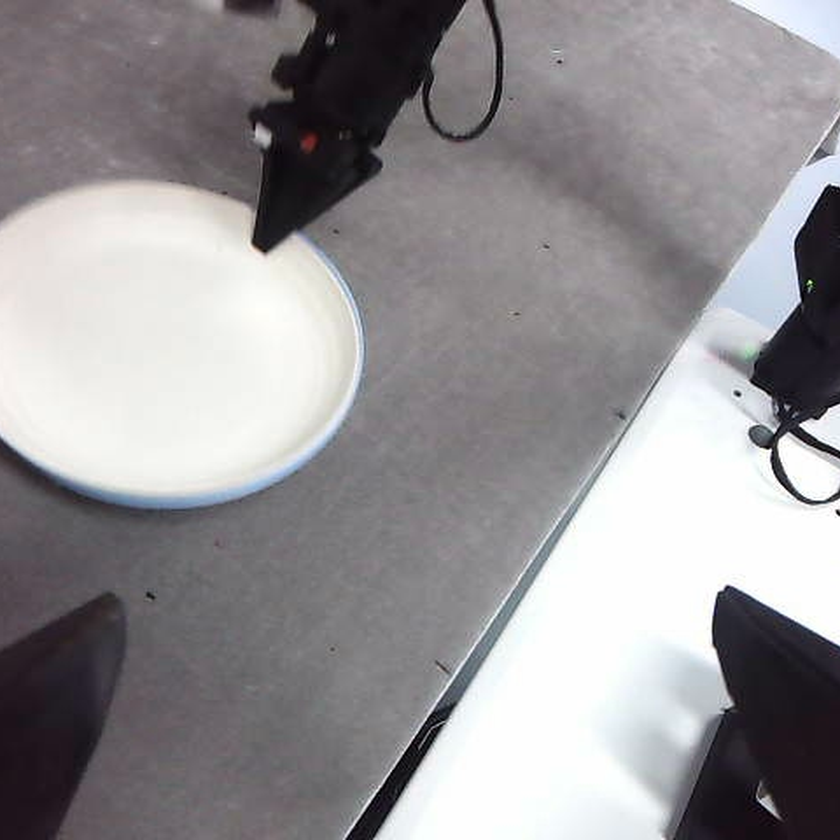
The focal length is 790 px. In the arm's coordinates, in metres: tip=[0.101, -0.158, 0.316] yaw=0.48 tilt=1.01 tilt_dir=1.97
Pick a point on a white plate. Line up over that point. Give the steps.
White plate: at (167, 366)
Spot straight below the gripper: below the picture
Error right in the picture: about -0.120 m
Error up in the picture: about 0.262 m
Picture right, in the arm's axes = (cos(yaw), sin(yaw)) = (cos(0.48), sin(0.48)) = (0.887, 0.462)
Picture up, in the arm's axes = (-sin(yaw), cos(yaw)) = (-0.462, 0.887)
Move = error right * picture right + error up * picture up = -0.120 * (0.887, 0.462) + 0.262 * (-0.462, 0.887) = (-0.227, 0.177) m
Goal = tip + move = (0.101, -0.158) + (-0.227, 0.177) = (-0.126, 0.019) m
Distance to move = sqrt((-0.227)^2 + 0.177^2) = 0.288 m
Lined up to begin with (within 0.02 m)? 0.288 >= 0.02, so no
